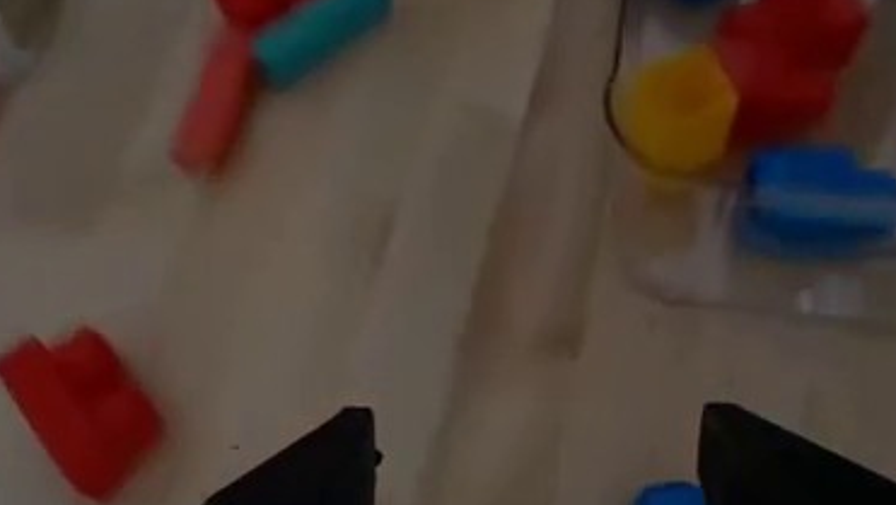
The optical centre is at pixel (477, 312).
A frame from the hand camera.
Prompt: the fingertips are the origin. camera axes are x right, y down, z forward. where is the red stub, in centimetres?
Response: -16.2, 1.8, 19.0

